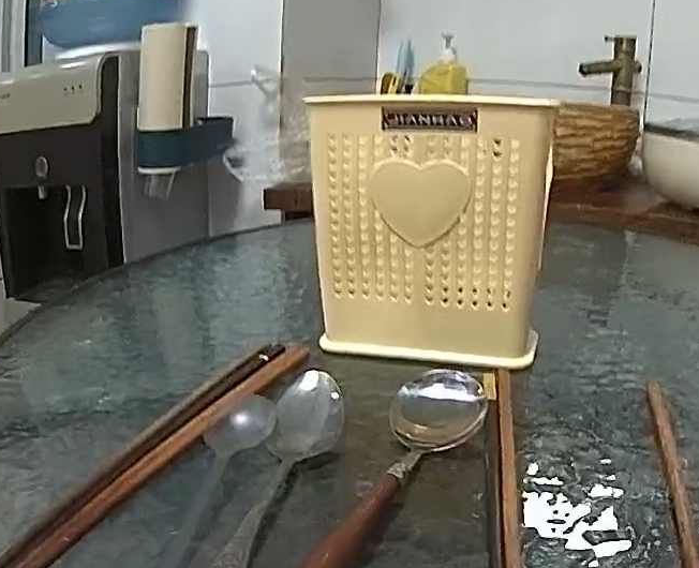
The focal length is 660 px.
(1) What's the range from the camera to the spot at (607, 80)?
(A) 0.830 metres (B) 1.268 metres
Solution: B
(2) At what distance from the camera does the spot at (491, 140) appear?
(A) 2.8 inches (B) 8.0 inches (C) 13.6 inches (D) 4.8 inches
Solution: C
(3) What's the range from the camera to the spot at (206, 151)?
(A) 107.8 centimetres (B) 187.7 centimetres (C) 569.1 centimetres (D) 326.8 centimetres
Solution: A
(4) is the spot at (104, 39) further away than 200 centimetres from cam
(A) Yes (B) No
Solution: B
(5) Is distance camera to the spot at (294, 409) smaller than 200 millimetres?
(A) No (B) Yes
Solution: A
